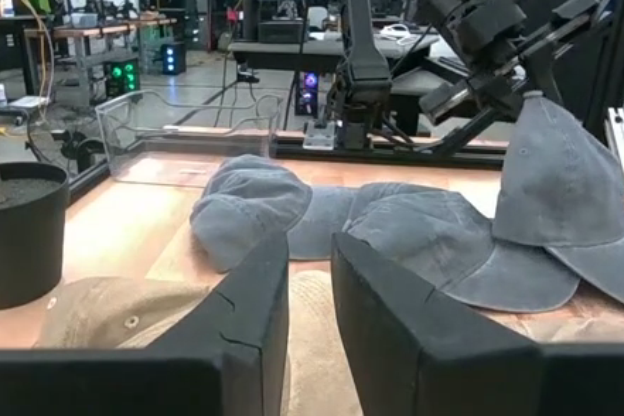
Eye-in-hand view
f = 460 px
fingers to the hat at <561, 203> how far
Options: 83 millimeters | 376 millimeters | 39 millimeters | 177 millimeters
376 millimeters

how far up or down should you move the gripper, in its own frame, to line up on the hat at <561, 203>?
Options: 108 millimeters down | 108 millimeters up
108 millimeters down

